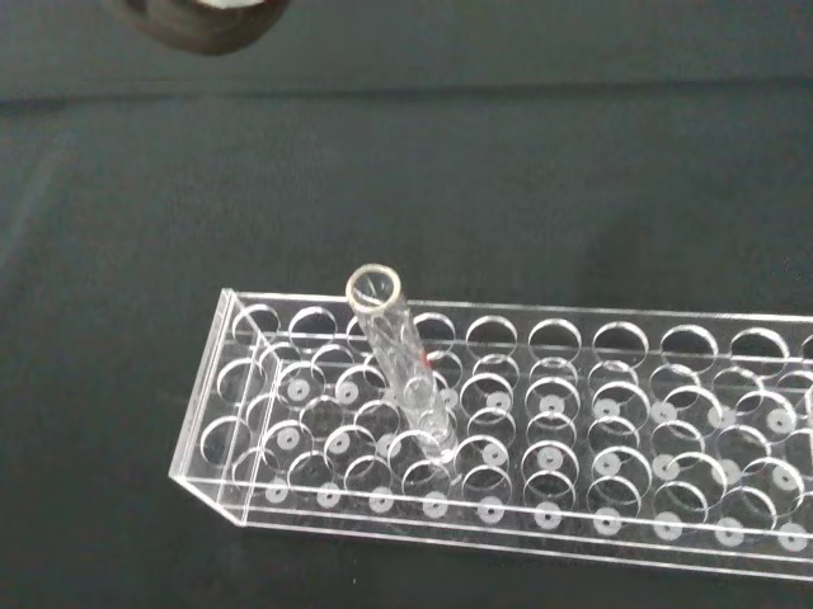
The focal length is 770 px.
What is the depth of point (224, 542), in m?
0.345
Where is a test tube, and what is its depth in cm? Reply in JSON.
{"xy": [376, 298], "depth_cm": 22.9}
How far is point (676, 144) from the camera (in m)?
0.422
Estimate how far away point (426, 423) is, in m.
0.298
